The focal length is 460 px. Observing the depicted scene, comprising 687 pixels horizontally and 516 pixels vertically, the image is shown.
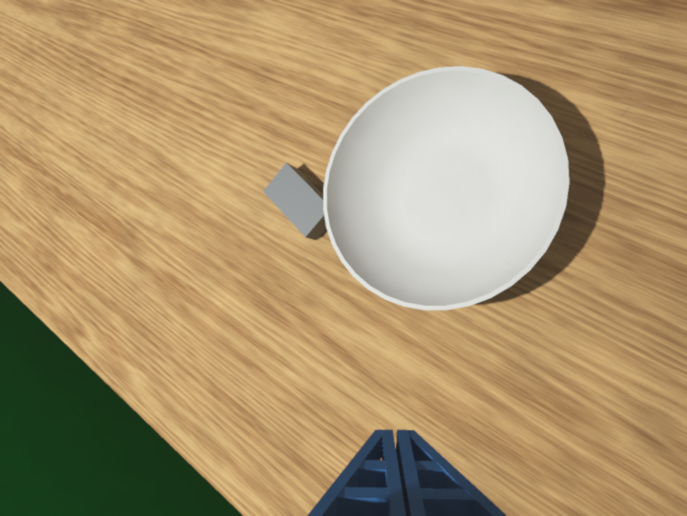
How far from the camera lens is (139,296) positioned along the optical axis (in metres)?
0.487

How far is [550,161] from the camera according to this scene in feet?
0.997

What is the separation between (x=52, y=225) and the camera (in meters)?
0.560

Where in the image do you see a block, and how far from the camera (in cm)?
(298, 201), 39.4 cm

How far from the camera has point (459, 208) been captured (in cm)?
35.0

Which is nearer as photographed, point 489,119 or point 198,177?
point 489,119

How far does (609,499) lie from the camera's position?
0.296 meters

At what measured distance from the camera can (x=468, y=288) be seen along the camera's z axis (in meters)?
0.322

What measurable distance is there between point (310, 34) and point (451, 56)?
0.138 meters

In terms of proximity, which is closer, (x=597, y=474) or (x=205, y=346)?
(x=597, y=474)

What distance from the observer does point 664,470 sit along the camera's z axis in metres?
0.286

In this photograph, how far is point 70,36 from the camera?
58.1cm

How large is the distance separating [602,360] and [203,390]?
33.7 centimetres

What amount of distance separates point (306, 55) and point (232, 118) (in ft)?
0.312

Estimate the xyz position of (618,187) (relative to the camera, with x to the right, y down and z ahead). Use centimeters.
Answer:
(18.4, -4.7, 31.1)

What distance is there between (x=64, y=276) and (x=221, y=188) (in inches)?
9.48

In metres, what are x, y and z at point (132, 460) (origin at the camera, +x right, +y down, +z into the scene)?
(-0.309, 0.295, 0.678)

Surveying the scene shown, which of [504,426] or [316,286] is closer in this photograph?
[504,426]

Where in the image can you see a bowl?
(446, 188)
